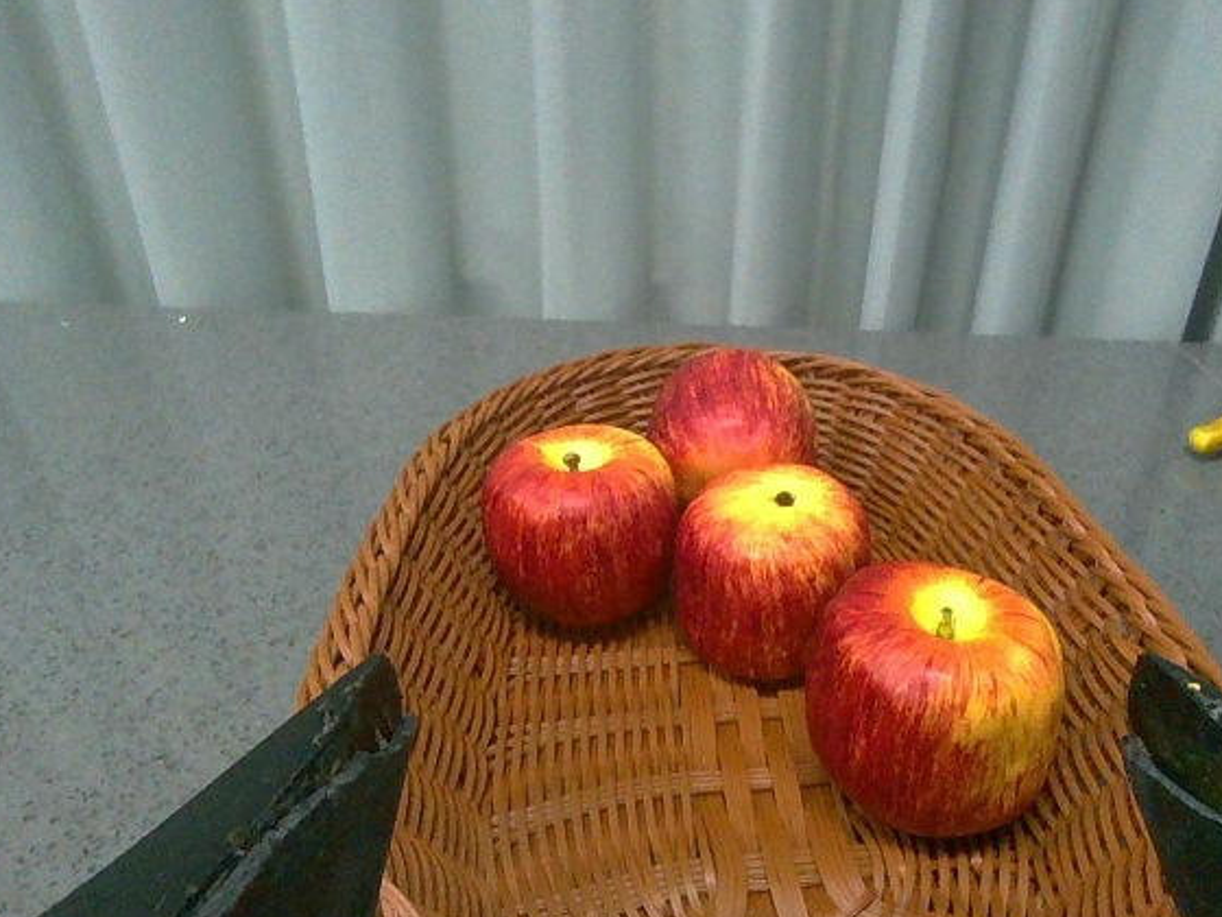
1. Quick one: is the apple at (935, 697) under 0.045 m wide?
no
2. Distance of the apple at (935, 697) from the lens, in m?
0.213 m
